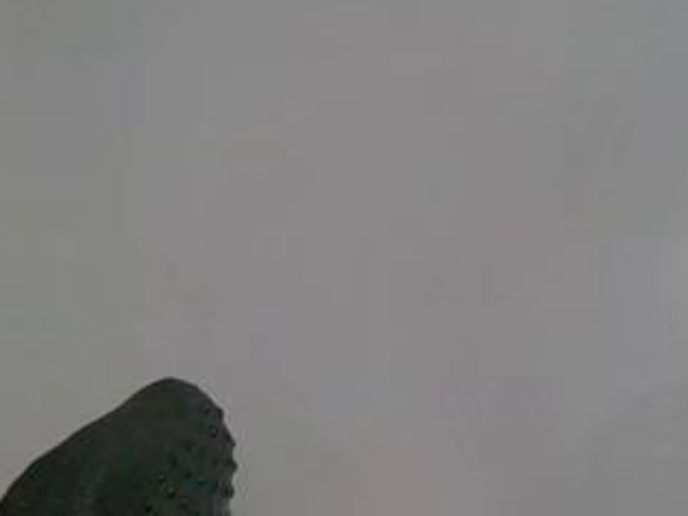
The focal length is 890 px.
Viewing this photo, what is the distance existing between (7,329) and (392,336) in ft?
0.188

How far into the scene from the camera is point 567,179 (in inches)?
5.43

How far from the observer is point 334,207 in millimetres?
142

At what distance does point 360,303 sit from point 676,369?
4.4cm

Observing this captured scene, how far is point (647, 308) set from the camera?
0.382 feet

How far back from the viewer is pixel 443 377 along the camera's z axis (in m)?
0.114

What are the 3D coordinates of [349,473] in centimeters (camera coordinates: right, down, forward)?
(0.1, 2.6, 10.5)

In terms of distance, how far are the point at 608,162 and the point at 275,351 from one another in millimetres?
61

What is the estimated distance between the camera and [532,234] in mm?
130

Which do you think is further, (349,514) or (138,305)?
(138,305)

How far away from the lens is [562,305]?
119 mm

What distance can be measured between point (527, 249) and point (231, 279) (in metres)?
0.044

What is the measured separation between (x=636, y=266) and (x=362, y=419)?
0.148 ft

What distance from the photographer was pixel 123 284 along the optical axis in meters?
0.137

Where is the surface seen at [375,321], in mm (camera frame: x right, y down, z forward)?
(5, 9, 123)

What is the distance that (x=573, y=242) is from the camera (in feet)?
0.419

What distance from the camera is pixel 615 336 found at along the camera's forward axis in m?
0.114

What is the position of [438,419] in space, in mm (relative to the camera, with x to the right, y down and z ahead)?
(12, 20, 109)

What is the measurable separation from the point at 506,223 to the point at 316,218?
30mm
